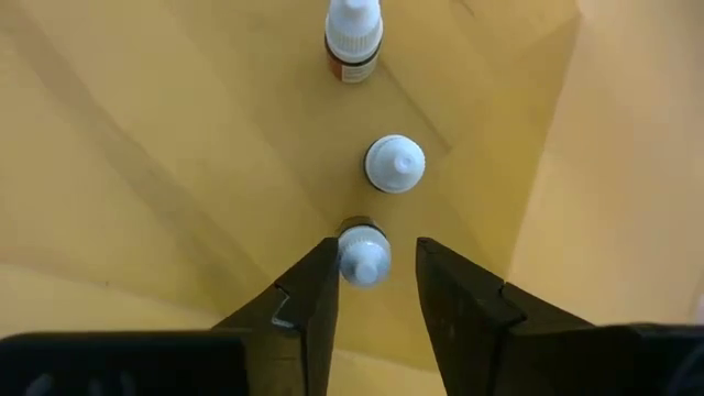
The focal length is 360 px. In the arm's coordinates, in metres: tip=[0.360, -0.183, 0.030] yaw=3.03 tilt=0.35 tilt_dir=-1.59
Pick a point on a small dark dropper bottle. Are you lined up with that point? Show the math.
Small dark dropper bottle: pixel (362, 253)
Going straight down, the gripper lands at: (384, 257)
Error right in the image ≈ -0.007 m
Error up in the image ≈ 0.002 m
Image right, in the arm's axes = (cos(yaw), sin(yaw)) = (cos(3.03), sin(3.03)) = (-0.994, 0.111)
Image up, in the arm's axes = (-sin(yaw), cos(yaw)) = (-0.111, -0.994)
Move = error right × image right + error up × image up = -0.007 × (-0.994, 0.111) + 0.002 × (-0.111, -0.994) = (0.007, -0.003) m
New position = tip + move = (0.360, -0.183) + (0.007, -0.003) = (0.367, -0.186) m
Distance to move = √(0.007² + (-0.003)²) = 0.008 m
Lined up (within 0.02 m)? 0.008 < 0.02, so yes
